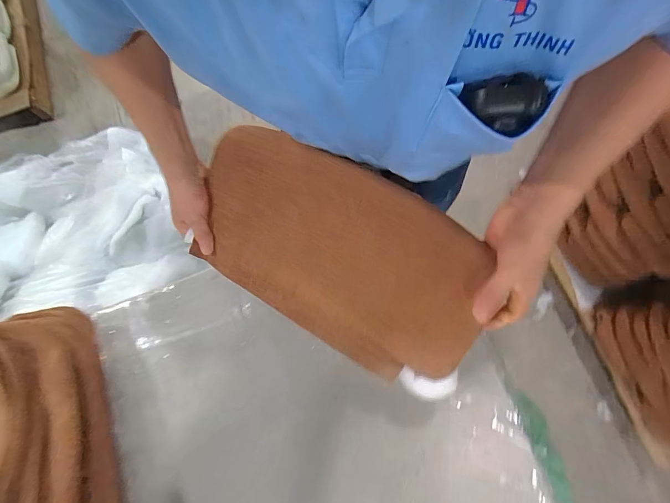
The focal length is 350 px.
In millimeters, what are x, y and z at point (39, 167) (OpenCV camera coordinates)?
(-1019, -291, 1208)

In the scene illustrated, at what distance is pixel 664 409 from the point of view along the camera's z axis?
102.9 cm

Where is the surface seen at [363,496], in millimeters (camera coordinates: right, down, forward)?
(44, 378, 540)

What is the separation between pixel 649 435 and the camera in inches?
43.74

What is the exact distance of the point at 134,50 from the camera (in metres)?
0.42

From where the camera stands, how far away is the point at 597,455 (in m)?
1.20

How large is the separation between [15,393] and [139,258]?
537 millimetres

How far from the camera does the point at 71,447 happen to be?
1.622ft

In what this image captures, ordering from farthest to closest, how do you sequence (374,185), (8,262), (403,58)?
(8,262)
(374,185)
(403,58)

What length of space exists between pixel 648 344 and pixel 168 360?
4.144ft

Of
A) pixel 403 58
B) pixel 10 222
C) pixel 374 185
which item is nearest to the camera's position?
pixel 403 58

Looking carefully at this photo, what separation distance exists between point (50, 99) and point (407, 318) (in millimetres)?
1862

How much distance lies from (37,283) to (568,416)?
1.75 meters

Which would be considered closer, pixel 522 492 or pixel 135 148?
pixel 522 492

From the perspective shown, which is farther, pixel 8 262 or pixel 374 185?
pixel 8 262

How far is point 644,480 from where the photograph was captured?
117.9 cm

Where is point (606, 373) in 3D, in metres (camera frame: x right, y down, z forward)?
(0.950, 0.425, 1.225)

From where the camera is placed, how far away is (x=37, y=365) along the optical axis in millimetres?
521

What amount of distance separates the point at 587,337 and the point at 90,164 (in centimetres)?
182.5

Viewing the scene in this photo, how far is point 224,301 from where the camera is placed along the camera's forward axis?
2.018 feet

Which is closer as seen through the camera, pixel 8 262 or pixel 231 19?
pixel 231 19

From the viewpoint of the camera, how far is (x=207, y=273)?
633 mm

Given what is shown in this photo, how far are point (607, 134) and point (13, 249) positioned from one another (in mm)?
1499
